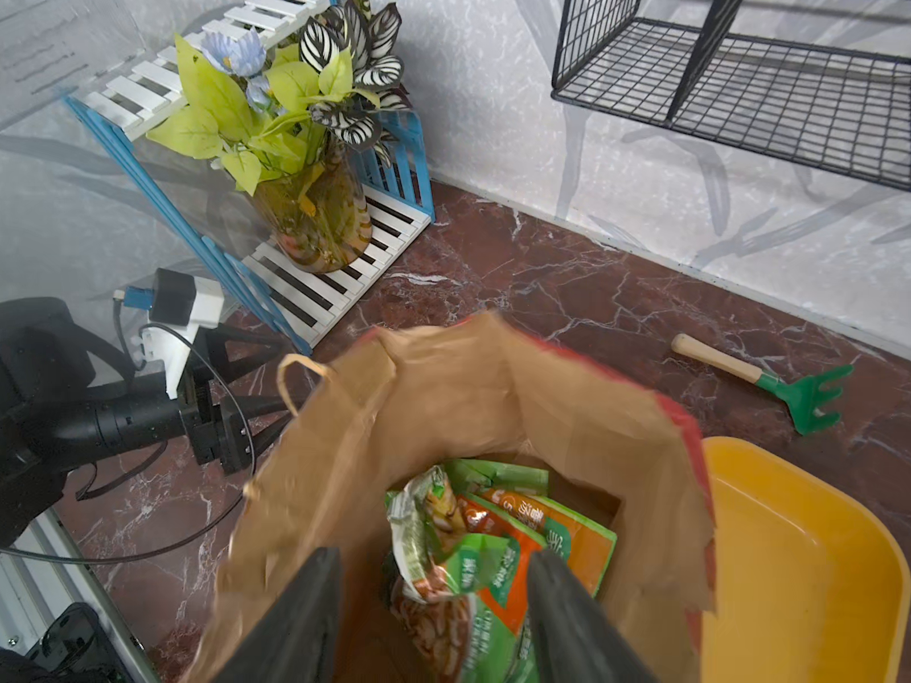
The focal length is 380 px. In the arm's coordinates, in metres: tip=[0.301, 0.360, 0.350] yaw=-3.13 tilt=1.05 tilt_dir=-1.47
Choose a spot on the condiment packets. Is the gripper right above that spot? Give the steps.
Condiment packets: pixel (495, 567)
Going straight down, the gripper lands at: (477, 593)
Error right in the picture ≈ 0.013 m
Error up in the picture ≈ 0.013 m
Picture right, in the arm's axes = (cos(yaw), sin(yaw)) = (cos(-3.13), sin(-3.13)) = (-1.000, -0.012)
Picture up, in the arm's axes = (-sin(yaw), cos(yaw)) = (0.012, -1.000)
Move = error right × picture right + error up × picture up = 0.013 × (-1.000, -0.012) + 0.013 × (0.012, -1.000) = (-0.013, -0.013) m
New position = tip + move = (0.301, 0.360) + (-0.013, -0.013) = (0.288, 0.347) m
Length of the move = √((-0.013)² + (-0.013)²) = 0.018 m
Lined up (within 0.02 m)? 0.018 < 0.02, so yes
